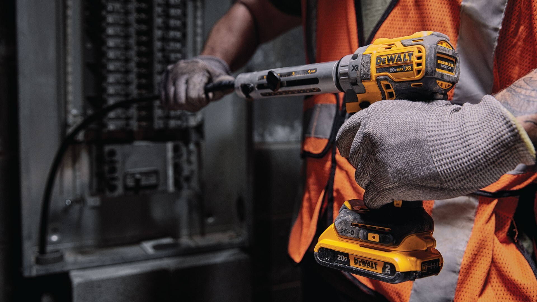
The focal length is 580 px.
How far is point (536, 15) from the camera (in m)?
0.529
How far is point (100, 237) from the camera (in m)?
0.913
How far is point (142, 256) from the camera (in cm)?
87.9
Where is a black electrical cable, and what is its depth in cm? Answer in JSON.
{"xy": [71, 140], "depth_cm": 82.2}
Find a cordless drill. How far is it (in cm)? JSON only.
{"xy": [367, 85], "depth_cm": 53.4}
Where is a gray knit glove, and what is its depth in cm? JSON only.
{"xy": [193, 82], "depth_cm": 75.3}
